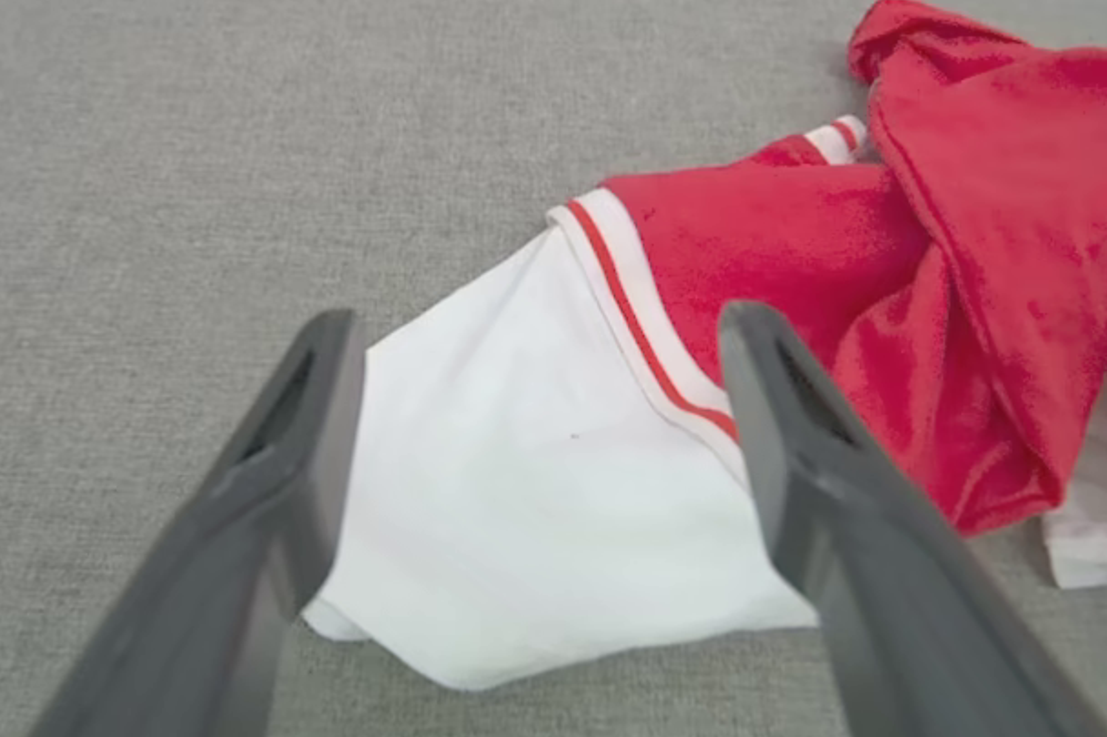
(1) How broad is the white sleeve in cm? No need to be exact.
Solution: 9 cm
(2) distance camera the white sleeve
(in cm) No need to be exact.
Solution: 21 cm
